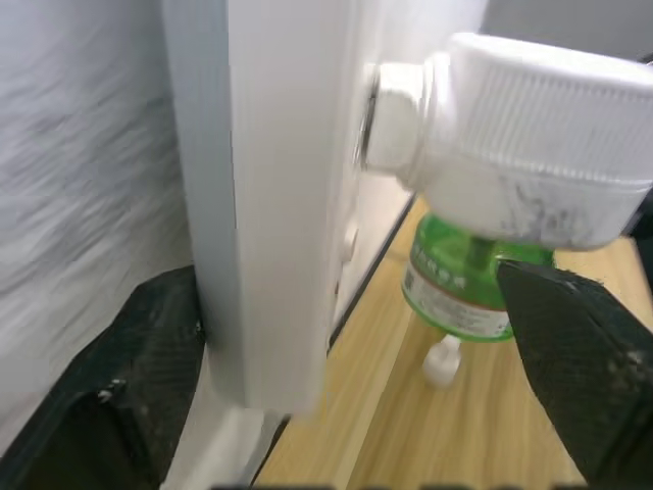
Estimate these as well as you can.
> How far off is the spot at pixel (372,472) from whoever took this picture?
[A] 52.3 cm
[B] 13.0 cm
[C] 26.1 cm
C
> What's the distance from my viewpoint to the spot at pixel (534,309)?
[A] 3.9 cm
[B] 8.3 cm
B
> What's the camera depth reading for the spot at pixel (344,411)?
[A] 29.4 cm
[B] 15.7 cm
A
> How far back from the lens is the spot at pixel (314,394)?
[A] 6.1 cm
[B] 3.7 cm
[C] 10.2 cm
C
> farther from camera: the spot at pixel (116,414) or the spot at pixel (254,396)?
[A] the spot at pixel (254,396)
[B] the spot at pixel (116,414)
A
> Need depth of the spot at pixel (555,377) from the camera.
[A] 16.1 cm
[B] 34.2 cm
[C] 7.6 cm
C
